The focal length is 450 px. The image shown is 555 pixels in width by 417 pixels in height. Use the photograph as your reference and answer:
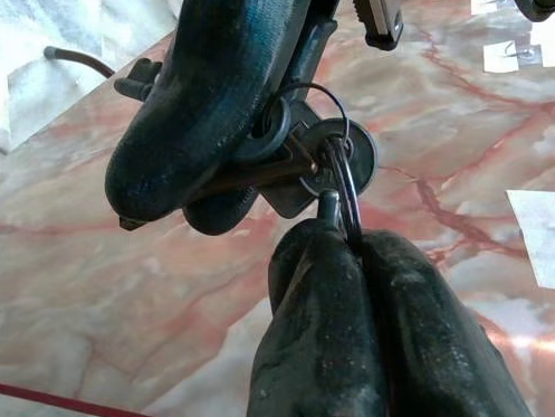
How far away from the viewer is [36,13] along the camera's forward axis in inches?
36.96

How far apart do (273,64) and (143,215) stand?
0.044 m

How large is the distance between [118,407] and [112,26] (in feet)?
3.505

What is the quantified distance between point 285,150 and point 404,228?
0.234 meters

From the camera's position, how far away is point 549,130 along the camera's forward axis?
1.202 feet

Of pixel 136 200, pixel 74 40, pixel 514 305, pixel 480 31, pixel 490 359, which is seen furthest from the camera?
pixel 74 40

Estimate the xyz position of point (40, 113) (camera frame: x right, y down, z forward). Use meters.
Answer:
(-0.498, -0.200, 0.942)

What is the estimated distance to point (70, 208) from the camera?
45.9 centimetres

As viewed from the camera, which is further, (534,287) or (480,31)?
(480,31)

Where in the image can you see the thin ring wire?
[341,173]

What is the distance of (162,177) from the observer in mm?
93

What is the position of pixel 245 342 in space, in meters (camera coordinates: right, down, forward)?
(-0.020, 0.083, 0.274)

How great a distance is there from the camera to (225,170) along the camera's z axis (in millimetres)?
104

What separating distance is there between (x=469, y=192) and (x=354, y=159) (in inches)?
10.24

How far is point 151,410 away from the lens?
0.830 feet

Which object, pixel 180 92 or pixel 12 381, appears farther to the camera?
pixel 12 381

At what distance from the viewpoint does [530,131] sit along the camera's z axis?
0.371m

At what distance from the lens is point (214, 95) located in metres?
0.096
